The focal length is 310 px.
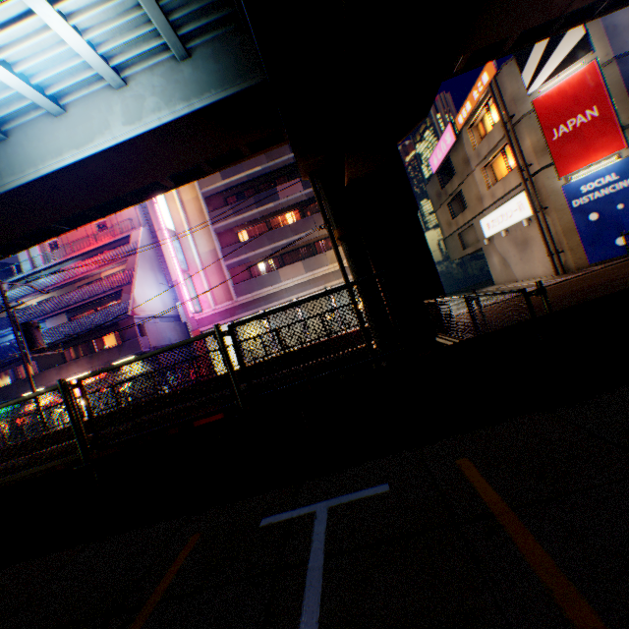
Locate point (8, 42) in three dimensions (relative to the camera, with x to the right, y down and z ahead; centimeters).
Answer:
(-629, -558, 646)

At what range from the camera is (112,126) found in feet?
26.0

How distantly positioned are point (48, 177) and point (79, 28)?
11.6ft

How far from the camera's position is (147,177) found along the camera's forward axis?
31.7 ft

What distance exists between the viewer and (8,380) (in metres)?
29.1

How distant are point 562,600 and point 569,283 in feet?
45.5

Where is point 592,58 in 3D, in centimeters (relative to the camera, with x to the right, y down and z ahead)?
(1279, -1179, 1448)

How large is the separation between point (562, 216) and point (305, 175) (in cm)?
1414

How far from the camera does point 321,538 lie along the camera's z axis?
278 centimetres

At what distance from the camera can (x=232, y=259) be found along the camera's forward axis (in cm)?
2577

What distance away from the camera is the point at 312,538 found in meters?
2.82

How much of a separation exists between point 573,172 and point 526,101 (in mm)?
4538

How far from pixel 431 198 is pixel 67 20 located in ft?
105

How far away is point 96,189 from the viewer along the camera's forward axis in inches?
369

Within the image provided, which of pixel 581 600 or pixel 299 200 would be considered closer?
pixel 581 600

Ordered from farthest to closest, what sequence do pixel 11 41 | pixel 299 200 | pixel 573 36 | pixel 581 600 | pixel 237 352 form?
pixel 299 200, pixel 573 36, pixel 11 41, pixel 237 352, pixel 581 600

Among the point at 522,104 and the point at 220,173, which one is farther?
the point at 220,173

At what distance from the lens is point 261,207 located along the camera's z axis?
25453 mm

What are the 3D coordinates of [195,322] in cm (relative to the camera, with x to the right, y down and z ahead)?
(-998, 70, 2630)

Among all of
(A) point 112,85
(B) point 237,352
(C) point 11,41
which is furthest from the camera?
(A) point 112,85

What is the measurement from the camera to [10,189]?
324 inches

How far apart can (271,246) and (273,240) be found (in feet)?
1.63

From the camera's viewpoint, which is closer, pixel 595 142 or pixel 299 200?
pixel 595 142
